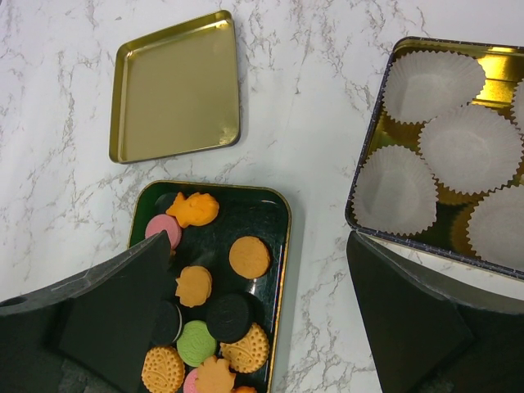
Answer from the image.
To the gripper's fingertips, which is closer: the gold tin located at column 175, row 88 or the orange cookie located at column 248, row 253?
The orange cookie.
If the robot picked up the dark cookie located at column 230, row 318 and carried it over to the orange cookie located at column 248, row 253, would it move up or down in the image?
Up.
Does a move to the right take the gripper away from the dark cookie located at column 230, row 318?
Yes.
